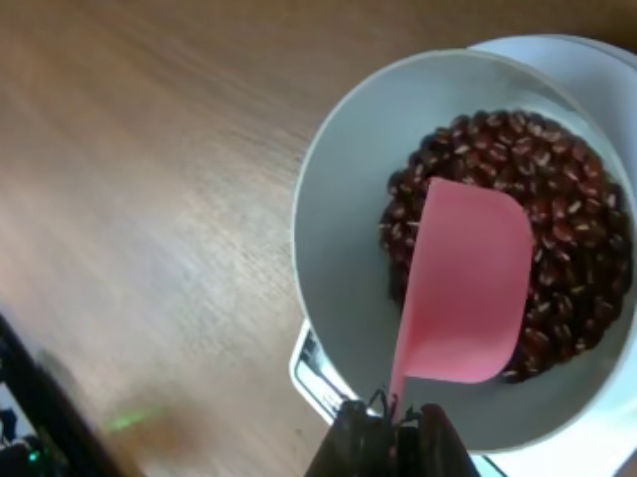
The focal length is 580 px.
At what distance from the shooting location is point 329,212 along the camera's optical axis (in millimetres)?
216

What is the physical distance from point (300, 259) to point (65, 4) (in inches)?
15.12

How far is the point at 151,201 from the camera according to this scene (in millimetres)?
428

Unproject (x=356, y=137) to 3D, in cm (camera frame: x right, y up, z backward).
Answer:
(1.4, 3.6, -20.4)

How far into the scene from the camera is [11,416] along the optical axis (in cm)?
55.5

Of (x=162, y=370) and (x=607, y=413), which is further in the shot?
(x=162, y=370)

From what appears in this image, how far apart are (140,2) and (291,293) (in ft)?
0.77

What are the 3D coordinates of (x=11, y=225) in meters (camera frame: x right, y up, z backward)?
(-0.282, 0.013, -0.588)

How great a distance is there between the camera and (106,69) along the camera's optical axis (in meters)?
0.45

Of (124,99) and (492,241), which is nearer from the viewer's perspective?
(492,241)

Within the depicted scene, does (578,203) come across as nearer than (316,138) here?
Yes

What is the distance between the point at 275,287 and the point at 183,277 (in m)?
0.09

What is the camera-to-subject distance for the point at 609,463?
0.661ft

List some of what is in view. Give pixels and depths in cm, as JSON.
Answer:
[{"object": "spoon", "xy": [462, 286], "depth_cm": 11.0}, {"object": "beans", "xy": [571, 221], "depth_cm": 17.8}]

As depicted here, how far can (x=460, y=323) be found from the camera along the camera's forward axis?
0.357 ft

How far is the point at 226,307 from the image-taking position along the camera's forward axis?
0.38m

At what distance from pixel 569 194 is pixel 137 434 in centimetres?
39.9

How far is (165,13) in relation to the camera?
397mm
